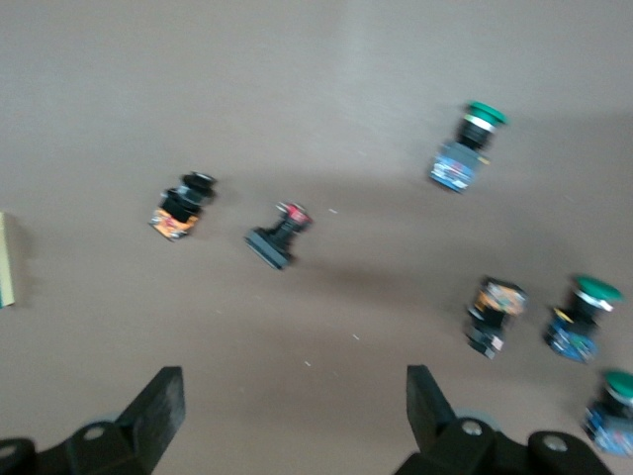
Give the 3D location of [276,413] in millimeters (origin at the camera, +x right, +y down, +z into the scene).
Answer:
(-53, 216, 472)

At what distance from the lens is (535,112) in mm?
354

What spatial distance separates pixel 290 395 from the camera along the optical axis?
0.463 m

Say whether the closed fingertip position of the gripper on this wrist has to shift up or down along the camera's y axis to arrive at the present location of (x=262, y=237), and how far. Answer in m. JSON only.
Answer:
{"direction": "up", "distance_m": 0.062}

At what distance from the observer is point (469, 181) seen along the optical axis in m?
0.355

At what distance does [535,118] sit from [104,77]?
0.442 metres

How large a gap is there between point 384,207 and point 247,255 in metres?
0.160

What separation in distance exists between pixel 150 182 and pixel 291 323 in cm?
22.5

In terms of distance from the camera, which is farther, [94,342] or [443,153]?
[94,342]

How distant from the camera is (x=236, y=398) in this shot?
1.562 ft

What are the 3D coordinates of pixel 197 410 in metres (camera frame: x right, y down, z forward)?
(-0.157, 0.220, 0.489)

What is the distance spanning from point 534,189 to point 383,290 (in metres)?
0.180

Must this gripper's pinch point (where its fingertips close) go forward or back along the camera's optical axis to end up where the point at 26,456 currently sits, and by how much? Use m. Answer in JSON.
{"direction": "back", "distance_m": 0.065}

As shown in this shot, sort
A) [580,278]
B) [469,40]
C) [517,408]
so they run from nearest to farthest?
1. [469,40]
2. [580,278]
3. [517,408]

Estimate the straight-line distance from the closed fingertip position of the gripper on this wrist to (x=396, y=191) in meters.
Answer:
0.266

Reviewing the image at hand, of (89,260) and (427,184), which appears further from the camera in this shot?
(89,260)

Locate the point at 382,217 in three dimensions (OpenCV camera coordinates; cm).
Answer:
(6.6, -2.3, 39.8)

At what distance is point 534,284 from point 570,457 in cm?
34.1

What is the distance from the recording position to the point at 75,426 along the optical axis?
1.730 ft

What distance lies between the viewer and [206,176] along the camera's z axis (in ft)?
1.323

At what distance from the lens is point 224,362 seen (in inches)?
18.38

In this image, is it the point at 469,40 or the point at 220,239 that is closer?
the point at 469,40

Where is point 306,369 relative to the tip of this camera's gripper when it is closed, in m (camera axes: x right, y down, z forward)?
(-0.004, 0.095, 0.288)

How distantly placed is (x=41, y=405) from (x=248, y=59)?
53.9cm

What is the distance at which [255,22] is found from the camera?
0.373 meters

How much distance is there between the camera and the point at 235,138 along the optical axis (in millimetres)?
403

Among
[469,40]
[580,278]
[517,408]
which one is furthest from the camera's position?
[517,408]
